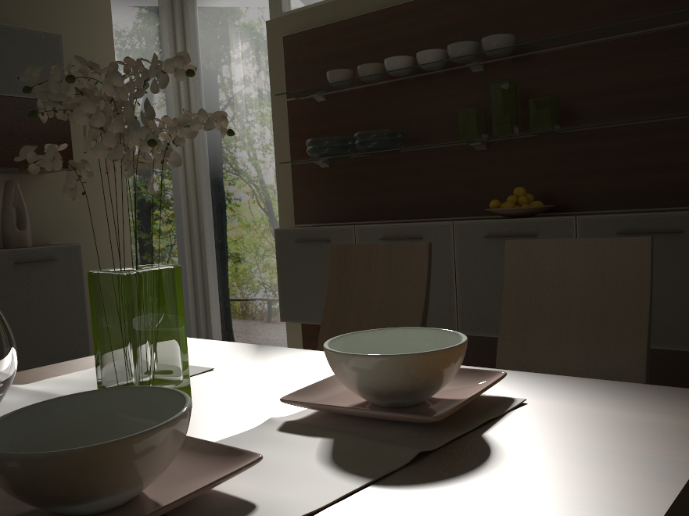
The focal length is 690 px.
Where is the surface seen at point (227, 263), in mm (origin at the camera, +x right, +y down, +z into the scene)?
(-873, 38, 5216)

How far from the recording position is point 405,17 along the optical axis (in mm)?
3881

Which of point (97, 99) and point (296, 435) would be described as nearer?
point (296, 435)

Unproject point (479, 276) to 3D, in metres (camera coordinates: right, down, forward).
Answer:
(0.65, 0.09, 3.36)

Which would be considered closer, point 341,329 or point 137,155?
point 137,155

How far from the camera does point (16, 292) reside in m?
3.87

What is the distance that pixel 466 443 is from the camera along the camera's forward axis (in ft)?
3.08

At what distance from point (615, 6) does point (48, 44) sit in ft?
10.1

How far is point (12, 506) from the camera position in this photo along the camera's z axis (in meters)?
0.80

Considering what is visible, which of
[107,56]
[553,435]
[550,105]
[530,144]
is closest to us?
[553,435]

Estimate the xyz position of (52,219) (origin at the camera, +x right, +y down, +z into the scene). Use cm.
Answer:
(-184, -24, 439)

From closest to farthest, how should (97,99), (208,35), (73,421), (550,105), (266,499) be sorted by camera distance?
(266,499) → (73,421) → (97,99) → (550,105) → (208,35)

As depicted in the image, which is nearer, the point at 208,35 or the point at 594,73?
the point at 594,73

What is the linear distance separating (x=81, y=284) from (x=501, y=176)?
2523 millimetres

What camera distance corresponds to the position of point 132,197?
498 centimetres

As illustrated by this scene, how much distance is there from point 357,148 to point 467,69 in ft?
2.36

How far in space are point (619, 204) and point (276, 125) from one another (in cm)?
231

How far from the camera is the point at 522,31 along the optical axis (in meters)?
3.47

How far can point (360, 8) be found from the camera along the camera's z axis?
4.11m

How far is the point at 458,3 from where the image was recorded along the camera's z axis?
3.67m

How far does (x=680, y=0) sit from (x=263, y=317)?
3271 mm

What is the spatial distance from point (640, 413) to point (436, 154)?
293 cm

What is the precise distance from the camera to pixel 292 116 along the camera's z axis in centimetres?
447
